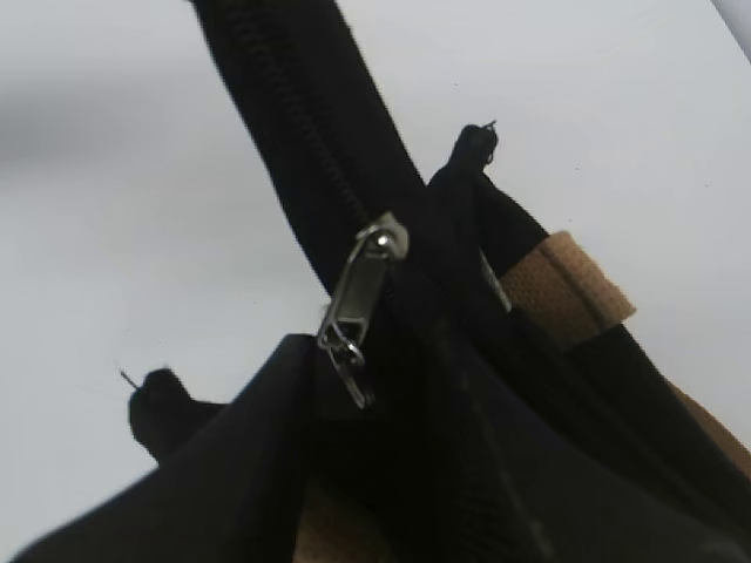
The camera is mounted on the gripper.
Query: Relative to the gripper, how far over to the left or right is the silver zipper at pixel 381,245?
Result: right: 0.2 cm
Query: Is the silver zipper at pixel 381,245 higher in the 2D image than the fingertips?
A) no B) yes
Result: B
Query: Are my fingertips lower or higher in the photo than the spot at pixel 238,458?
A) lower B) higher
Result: B
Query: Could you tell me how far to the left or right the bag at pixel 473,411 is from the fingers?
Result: right: 1.5 cm
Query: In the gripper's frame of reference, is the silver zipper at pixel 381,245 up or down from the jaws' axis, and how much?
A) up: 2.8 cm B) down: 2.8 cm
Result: A
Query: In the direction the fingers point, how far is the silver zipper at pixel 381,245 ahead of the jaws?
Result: 0.6 cm
